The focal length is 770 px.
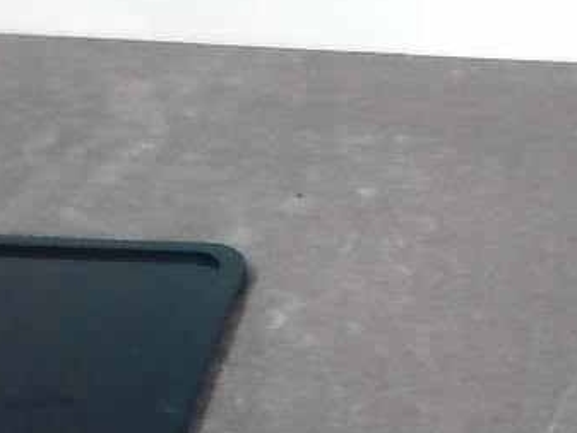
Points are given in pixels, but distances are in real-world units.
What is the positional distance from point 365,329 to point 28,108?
0.354m

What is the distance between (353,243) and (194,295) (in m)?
0.092

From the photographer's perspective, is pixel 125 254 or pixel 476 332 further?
pixel 125 254

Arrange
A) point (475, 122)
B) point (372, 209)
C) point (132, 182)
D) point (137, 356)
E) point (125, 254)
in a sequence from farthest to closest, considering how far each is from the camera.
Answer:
point (475, 122) > point (132, 182) > point (372, 209) > point (125, 254) > point (137, 356)

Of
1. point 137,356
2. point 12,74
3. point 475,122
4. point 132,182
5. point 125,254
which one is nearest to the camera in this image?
point 137,356

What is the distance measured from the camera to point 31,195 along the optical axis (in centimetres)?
47.3

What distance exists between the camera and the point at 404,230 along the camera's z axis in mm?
424

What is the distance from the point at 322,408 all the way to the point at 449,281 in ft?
0.360

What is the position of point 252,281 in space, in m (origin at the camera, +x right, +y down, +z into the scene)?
(-0.018, 0.032, 0.383)

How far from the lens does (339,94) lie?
24.30 inches

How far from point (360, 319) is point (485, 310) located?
0.197ft

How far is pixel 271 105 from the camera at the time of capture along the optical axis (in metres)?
0.599

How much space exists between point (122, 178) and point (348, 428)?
0.257 metres

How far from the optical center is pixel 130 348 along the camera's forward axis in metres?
0.335

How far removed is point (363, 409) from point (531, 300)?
11.3cm

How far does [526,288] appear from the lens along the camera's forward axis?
0.369 metres

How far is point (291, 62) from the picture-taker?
2.261 feet

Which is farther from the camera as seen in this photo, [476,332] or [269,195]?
[269,195]

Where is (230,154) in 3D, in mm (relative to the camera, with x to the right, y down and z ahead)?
(-37, -40, 520)

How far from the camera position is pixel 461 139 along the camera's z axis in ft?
1.758

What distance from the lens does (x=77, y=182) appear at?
19.21 inches

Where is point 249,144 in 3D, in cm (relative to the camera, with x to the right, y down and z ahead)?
(-2.6, -4.8, 53.3)

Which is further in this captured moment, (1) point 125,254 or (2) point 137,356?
(1) point 125,254
